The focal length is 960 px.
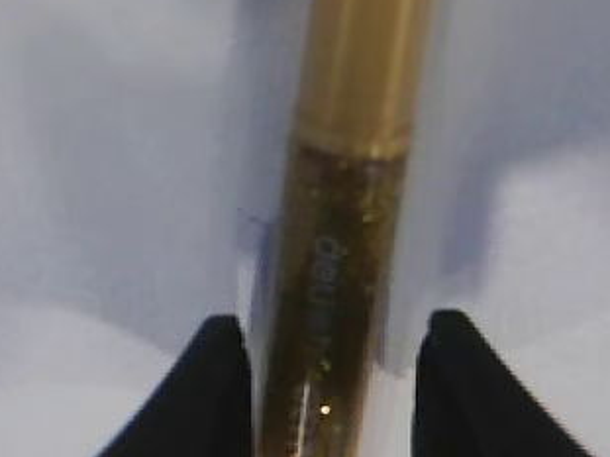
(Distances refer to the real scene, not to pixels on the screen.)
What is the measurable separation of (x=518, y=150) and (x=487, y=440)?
1.67 inches

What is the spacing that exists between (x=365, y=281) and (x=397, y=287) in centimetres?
1.1

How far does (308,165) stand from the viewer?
11.3 centimetres

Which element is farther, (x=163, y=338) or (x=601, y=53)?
(x=163, y=338)

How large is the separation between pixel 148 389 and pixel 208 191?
0.03 meters

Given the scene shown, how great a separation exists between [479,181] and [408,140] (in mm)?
12

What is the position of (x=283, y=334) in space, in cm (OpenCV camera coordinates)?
(-0.3, 1.3, 12.3)

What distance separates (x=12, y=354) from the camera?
0.14m

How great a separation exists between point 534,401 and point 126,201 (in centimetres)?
5.7

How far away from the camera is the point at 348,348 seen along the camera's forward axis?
0.12m

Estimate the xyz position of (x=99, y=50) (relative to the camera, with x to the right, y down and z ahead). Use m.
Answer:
(-0.025, -0.021, 0.115)

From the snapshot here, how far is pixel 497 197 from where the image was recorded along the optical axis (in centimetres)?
12.1

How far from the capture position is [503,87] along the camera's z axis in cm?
11.4

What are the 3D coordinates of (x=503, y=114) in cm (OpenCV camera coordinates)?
(2.4, -1.4, 11.6)

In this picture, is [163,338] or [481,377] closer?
[481,377]

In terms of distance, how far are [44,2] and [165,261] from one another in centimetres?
3.7

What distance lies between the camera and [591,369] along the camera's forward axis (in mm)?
133

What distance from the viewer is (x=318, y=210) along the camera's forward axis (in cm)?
11.4

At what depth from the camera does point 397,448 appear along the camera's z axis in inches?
5.58

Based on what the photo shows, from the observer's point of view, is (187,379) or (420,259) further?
(420,259)

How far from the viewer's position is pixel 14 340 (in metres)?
0.14
